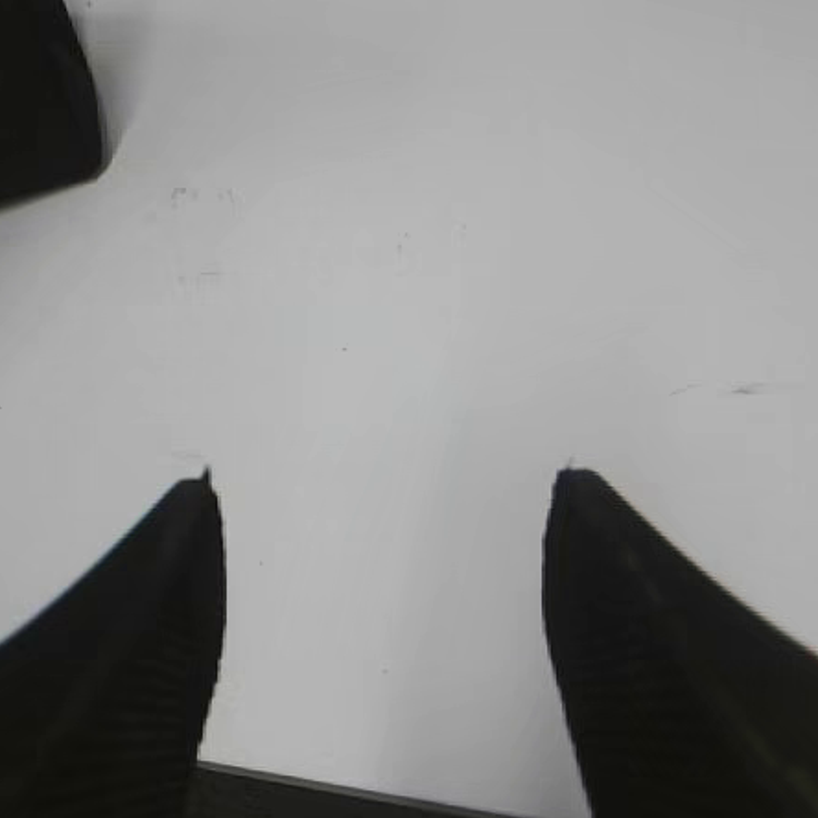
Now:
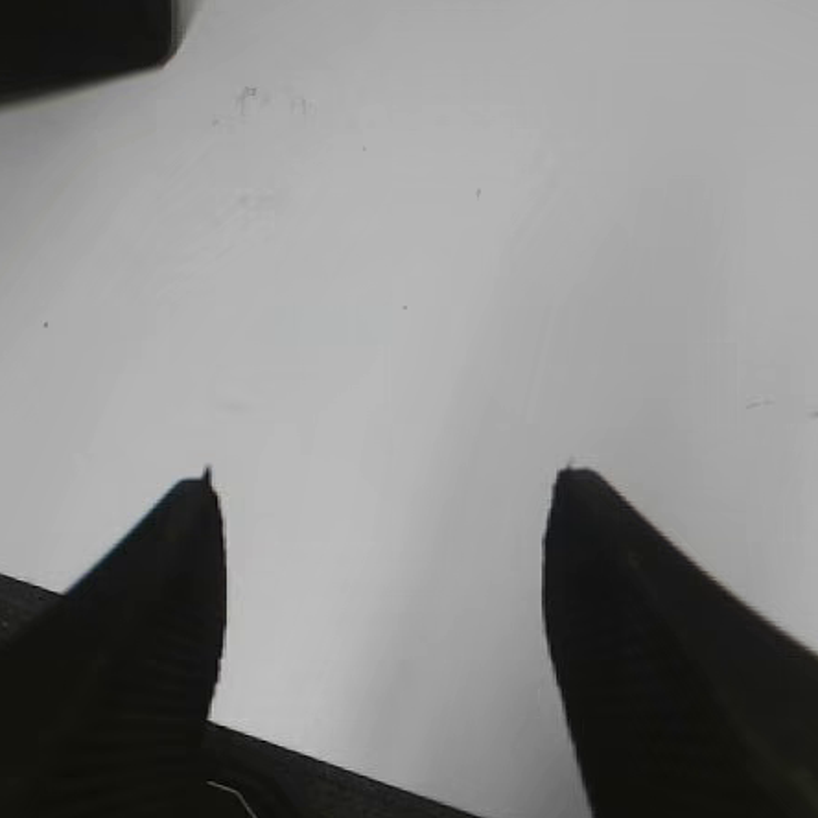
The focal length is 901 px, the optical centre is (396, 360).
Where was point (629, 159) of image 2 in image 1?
[530, 206]
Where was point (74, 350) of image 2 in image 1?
[28, 428]
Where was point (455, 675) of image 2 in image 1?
[440, 676]
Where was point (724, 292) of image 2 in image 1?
[635, 301]
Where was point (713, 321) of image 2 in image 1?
[630, 327]
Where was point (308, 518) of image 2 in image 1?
[275, 549]
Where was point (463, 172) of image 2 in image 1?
[384, 232]
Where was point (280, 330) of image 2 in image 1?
[229, 384]
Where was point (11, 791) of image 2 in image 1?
on the gripper
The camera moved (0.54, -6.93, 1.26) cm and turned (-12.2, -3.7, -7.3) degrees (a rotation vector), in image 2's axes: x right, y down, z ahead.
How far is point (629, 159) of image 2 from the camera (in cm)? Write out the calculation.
Same point in image 1: (530, 206)
Lens distortion: small
With the camera's turn undone = (530, 206) rotated by (12.2, 3.7, 7.3) degrees = (633, 19)
Parallax in y = 19 - 159 = -140 px
Pixels from centre = 19 - 360 = -341 px
Depth = (focal length · move down - pixels from centre · move ahead) / parallax = (901 · (-6.93) - (-341) · 1.26) / (-140) = (-6243.93 - (-429.66)) / (-140) = -5814.27 / (-140) = 41.5 cm
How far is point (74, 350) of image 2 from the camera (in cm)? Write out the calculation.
Same point in image 1: (28, 428)
Lens distortion: small
With the camera's turn undone = (28, 428) rotated by (12.2, 3.7, 7.3) degrees = (97, 193)
Parallax in y = 193 - 350 = -157 px
Pixels from centre = 193 - 360 = -167 px
Depth = (focal length · move down - pixels from centre · move ahead) / parallax = (901 · (-6.93) - (-167) · 1.26) / (-157) = (-6243.93 - (-210.42)) / (-157) = -6033.51 / (-157) = 38.4 cm
